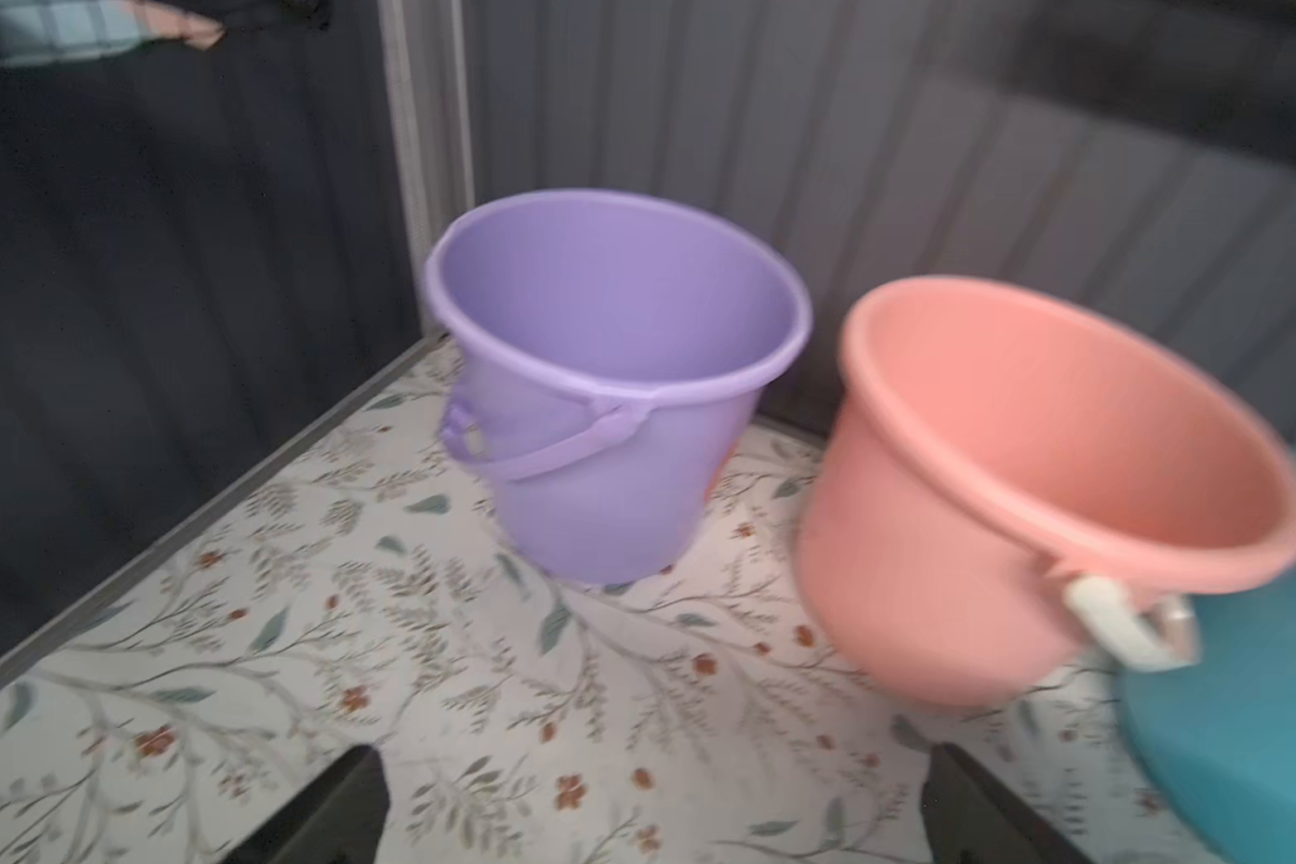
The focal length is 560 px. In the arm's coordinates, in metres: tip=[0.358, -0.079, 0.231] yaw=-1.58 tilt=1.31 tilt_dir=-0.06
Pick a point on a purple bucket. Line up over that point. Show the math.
Purple bucket: at (614, 391)
Spot straight below the gripper: below the image
Gap right in the image ≈ -0.008 m
Gap up in the image ≈ 0.155 m
Image right, in the arm's axes = (cos(yaw), sin(yaw)) = (cos(-1.58), sin(-1.58)) = (-0.009, -1.000)
Image up, in the arm's axes = (-sin(yaw), cos(yaw)) = (1.000, -0.009)
Move = gap right × image right + gap up × image up = -0.008 × (-0.009, -1.000) + 0.155 × (1.000, -0.009) = (0.155, 0.007) m
Goal = tip + move = (0.358, -0.079) + (0.155, 0.007) = (0.513, -0.072) m
Distance to move = √(0.155² + 0.007²) = 0.155 m
Lined up before the move (within 0.02 m)? 0.155 ≥ 0.02, so no
